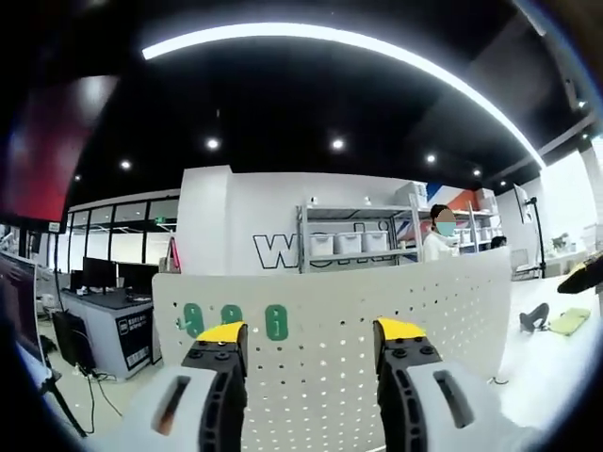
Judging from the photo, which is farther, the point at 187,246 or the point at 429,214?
the point at 429,214

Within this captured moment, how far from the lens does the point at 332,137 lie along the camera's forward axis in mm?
2599

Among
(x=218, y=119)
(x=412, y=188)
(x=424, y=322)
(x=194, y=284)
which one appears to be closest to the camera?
(x=194, y=284)

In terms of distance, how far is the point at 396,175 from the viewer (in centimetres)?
328.5

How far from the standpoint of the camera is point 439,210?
55.15 inches

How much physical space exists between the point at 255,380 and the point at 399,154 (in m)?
3.42

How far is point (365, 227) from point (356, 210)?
1.882 ft

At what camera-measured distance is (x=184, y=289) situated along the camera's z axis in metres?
0.20

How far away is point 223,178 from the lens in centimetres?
246.3

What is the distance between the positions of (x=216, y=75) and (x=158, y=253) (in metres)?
2.91

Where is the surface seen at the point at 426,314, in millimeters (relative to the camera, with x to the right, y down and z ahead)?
(175, 123, 235)

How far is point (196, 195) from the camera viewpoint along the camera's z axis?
7.709 ft

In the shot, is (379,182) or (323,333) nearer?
(323,333)

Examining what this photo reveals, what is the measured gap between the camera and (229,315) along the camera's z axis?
0.20 m

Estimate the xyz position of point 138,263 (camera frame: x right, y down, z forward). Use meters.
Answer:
(-3.060, 0.597, 2.609)

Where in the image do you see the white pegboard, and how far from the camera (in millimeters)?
[415, 310], 234 millimeters

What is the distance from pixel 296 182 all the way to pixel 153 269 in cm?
266.9

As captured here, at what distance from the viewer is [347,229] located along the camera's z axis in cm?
283.8
